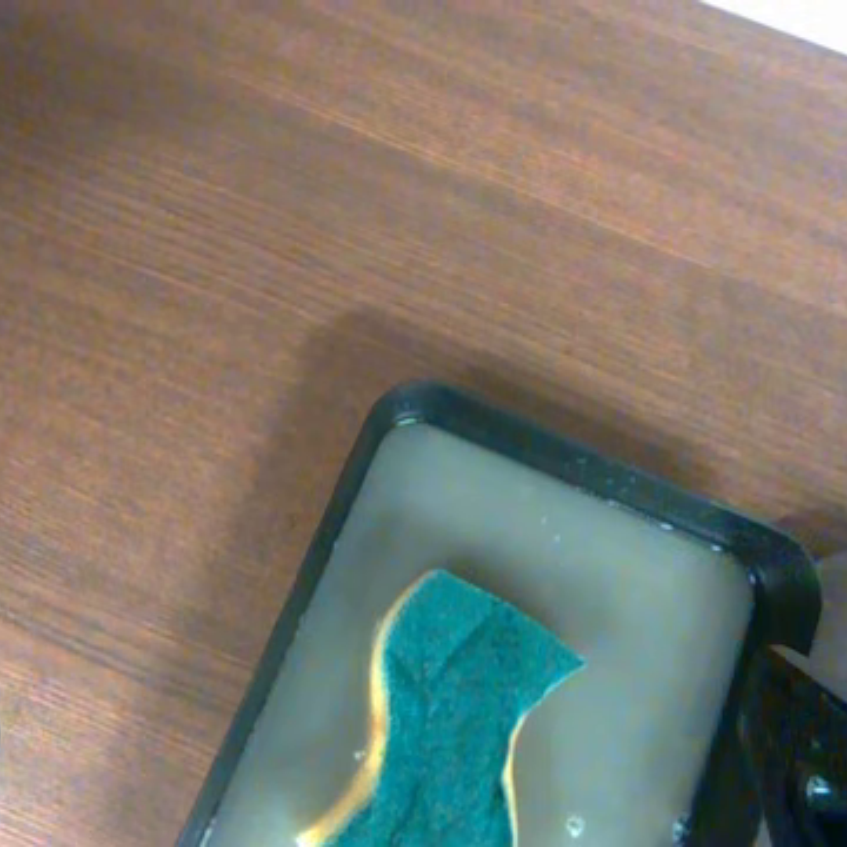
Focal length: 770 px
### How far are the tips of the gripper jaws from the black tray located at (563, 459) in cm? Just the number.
24.2

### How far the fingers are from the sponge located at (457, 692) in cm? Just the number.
19.9

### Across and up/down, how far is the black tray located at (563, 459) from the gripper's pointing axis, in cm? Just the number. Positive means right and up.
[8.0, -8.3]

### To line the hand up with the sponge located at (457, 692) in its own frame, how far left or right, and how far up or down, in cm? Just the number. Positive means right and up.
[3.1, -14.0]

